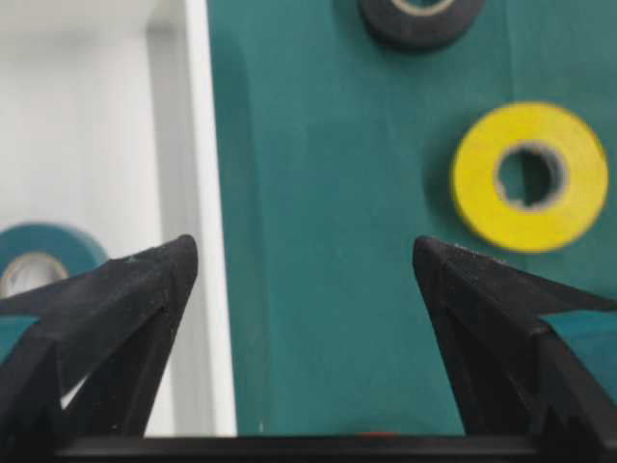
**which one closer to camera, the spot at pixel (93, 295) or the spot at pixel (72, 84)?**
spot at pixel (93, 295)

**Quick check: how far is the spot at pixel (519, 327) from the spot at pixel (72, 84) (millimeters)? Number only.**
304

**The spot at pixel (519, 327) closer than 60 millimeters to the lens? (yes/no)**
no

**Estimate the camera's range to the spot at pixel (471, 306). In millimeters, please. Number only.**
124

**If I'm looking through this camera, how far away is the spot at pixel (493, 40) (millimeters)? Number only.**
325

